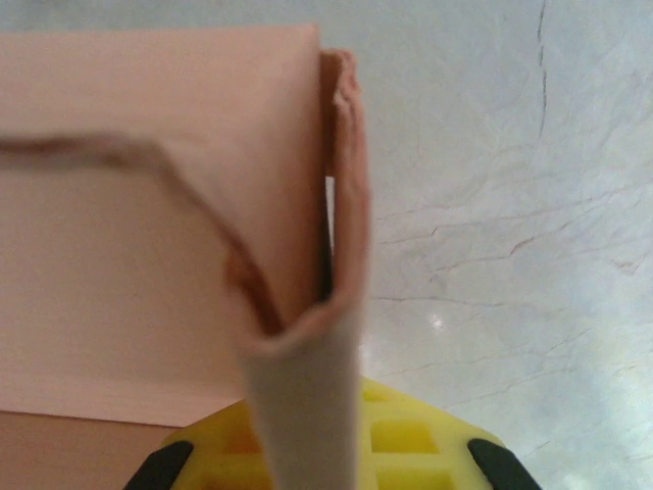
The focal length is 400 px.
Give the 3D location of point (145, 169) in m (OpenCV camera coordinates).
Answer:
(-0.057, -0.025, 0.128)

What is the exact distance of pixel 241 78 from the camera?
0.418 ft

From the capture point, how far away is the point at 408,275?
16.1cm

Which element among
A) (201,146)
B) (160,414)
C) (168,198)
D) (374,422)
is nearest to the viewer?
(374,422)

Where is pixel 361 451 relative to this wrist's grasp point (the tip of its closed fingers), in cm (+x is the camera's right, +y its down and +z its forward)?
(0.5, -0.4, -3.2)

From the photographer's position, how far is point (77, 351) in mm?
148

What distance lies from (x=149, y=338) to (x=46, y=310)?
3.7 cm

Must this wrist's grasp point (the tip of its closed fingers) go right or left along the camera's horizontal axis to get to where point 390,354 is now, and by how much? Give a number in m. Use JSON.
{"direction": "right", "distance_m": 0.027}

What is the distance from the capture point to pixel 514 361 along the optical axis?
176mm

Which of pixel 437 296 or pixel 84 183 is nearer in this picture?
pixel 84 183

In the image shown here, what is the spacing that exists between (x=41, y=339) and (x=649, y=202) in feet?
0.803

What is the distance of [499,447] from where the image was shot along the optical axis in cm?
6.1

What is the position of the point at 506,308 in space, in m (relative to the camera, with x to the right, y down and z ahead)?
(0.078, 0.026, 0.169)

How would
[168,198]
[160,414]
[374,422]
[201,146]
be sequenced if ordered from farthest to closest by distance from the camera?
[160,414] → [168,198] → [201,146] → [374,422]

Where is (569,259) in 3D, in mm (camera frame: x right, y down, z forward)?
(104, 6, 167)

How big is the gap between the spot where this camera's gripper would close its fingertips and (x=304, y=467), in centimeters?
3.6

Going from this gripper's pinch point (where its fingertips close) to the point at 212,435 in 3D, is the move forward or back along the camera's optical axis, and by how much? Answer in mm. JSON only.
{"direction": "back", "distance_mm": 27}

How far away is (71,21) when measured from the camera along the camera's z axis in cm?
12.7

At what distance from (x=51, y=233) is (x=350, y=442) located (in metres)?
0.127

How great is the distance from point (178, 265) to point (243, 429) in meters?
0.085

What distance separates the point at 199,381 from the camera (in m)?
0.153

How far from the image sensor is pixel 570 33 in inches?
5.68

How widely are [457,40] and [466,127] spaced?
1.19 inches

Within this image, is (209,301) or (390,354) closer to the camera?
(209,301)

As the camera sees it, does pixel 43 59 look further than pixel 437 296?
No

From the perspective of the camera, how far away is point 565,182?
0.158 m

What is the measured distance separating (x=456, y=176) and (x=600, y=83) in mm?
64
